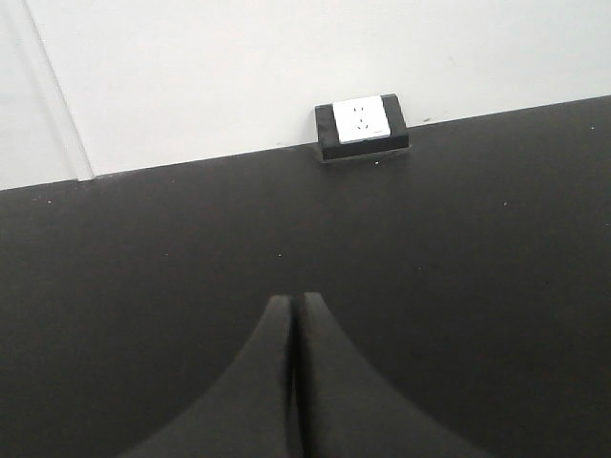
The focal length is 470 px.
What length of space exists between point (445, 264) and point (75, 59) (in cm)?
65.5

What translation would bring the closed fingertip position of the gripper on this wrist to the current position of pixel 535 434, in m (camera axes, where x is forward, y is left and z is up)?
(0.212, -0.170, -0.130)

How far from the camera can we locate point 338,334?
93 mm

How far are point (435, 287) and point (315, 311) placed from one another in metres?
0.400

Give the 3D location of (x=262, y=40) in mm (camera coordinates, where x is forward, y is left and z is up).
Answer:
(774, 52, 275)

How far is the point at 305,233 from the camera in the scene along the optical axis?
23.81 inches

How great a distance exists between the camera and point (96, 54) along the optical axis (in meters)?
0.770

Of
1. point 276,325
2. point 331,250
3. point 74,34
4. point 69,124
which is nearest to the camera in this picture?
point 276,325

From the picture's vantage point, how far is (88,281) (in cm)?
57.7

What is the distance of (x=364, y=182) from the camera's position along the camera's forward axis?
70.1cm

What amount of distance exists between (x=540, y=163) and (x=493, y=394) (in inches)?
16.56

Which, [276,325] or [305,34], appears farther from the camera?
[305,34]

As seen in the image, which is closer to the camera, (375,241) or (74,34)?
(375,241)

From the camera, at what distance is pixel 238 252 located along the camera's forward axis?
58.7cm

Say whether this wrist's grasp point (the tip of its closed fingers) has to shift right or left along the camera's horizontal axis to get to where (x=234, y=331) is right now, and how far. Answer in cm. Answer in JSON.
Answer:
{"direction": "left", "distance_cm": 5.9}

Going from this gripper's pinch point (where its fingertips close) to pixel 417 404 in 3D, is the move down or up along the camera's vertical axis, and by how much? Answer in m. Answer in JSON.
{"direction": "down", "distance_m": 0.123}

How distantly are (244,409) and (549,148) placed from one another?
76.1 cm

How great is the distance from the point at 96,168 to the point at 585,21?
2.907ft

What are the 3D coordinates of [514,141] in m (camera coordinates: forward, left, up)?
(0.747, -0.349, 0.105)

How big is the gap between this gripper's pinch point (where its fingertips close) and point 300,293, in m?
0.388

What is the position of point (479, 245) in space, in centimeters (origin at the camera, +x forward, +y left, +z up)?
(53.0, -20.9, -4.3)

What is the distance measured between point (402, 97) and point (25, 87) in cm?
64.0

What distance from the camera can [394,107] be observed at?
806 millimetres

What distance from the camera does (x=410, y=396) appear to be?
37.4 centimetres

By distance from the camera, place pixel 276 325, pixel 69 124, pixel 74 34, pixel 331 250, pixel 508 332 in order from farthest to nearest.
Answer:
pixel 69 124 > pixel 74 34 > pixel 331 250 > pixel 508 332 > pixel 276 325

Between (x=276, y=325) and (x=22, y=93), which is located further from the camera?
(x=22, y=93)

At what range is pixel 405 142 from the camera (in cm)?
77.9
